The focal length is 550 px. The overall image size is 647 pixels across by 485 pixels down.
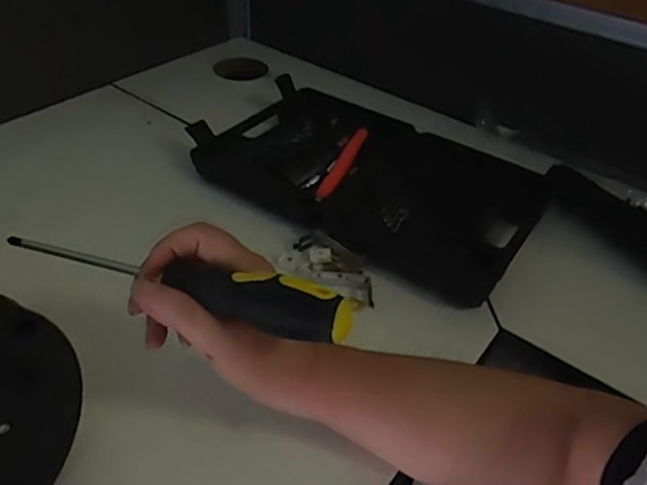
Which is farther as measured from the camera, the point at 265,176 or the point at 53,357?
the point at 265,176

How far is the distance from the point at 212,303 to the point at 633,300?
1.359ft

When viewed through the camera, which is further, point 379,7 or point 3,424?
point 379,7

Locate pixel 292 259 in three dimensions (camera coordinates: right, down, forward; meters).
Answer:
(-0.028, 0.015, 0.495)

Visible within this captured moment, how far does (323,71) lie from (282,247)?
1.325 ft

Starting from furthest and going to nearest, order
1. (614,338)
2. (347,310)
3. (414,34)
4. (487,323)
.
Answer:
1. (414,34)
2. (614,338)
3. (487,323)
4. (347,310)

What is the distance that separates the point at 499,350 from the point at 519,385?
0.290ft

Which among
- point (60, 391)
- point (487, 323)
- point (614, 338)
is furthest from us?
point (614, 338)

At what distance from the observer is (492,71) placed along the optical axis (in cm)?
74.5

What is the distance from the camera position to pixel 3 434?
295mm

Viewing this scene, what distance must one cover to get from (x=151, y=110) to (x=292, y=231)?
0.944 feet

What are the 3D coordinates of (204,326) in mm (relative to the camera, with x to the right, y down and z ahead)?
(-61, 43, 279)

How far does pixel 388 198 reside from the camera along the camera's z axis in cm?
53.4

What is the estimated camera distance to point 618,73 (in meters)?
0.587

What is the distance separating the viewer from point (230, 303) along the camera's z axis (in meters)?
0.270

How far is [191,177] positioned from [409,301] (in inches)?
10.51

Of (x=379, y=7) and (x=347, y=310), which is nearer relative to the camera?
(x=347, y=310)

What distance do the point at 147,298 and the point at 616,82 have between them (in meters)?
0.559

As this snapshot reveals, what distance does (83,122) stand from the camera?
610 mm

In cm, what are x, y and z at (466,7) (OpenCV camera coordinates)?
(16.3, -26.9, 62.7)

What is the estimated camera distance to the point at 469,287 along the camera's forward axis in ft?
1.549

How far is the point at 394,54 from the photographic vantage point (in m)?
0.770

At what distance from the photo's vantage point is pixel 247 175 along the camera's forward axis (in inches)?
22.49
